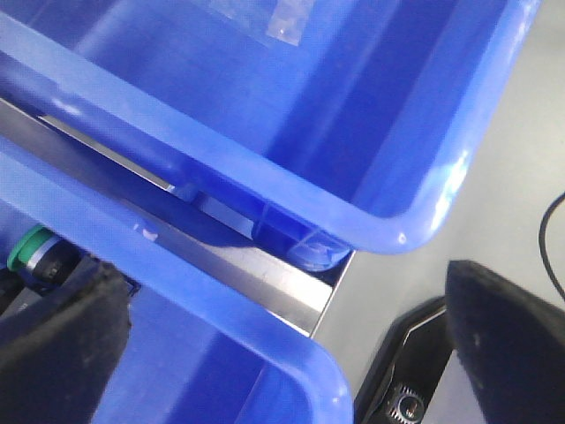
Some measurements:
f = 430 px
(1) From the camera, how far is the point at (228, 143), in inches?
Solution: 7.1 inches, roughly.
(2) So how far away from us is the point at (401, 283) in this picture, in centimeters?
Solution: I'd say 106.6 centimeters.
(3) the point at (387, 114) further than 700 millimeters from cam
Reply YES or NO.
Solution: NO
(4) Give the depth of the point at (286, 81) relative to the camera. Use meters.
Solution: The depth is 0.367 meters.
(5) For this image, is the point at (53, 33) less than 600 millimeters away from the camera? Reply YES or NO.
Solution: YES
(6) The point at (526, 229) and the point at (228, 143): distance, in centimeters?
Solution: My estimate is 113.5 centimeters.
